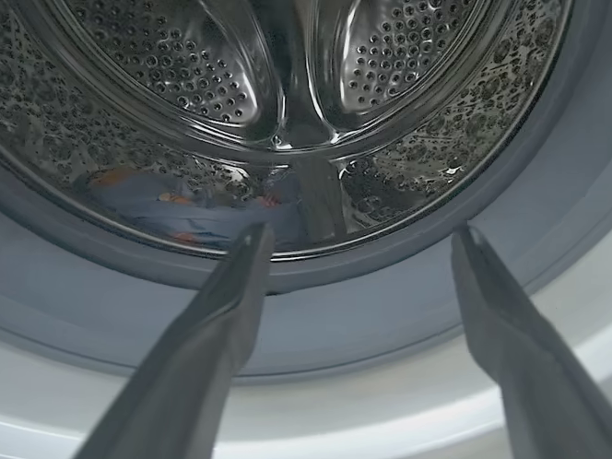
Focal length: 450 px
<question>Would you say the spot at pixel (374, 382) lies more than 0.5m from where the camera is? Yes or no?</question>
<answer>no</answer>
<question>Would you say the spot at pixel (290, 456) lies more than 0.42m from where the camera is? Yes or no?</question>
<answer>no</answer>
<question>Would you say the spot at pixel (100, 375) lies more than 0.5m from where the camera is? Yes or no?</question>
<answer>no</answer>
<question>Would you say the spot at pixel (335, 433) lies more than 0.13m from where the camera is? Yes or no?</question>
<answer>yes</answer>
<question>Would you say the spot at pixel (465, 388) lies more than 0.1m from where the camera is? Yes or no?</question>
<answer>yes</answer>
<question>Would you say the spot at pixel (287, 438) lies more than 0.19m from where the camera is? Yes or no?</question>
<answer>yes</answer>
<question>what is distance between the spot at pixel (335, 433) and the spot at pixel (100, 375)
Report lengths in m. Tell me briefly.</question>
<answer>Close to 0.144m.</answer>
<question>Now find how far the spot at pixel (465, 388) is from the spot at pixel (290, 456). Report lengths in m. Tell me briefly.</question>
<answer>0.121m</answer>
